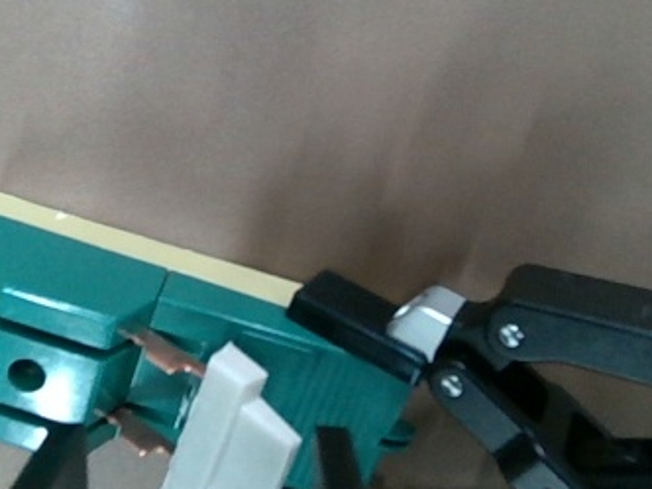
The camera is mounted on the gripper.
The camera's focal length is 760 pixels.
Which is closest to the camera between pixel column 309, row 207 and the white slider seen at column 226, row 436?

Closer: the white slider seen at column 226, row 436

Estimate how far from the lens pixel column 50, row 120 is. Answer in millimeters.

Estimated at 196 mm.

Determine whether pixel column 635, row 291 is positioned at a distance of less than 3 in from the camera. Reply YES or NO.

NO

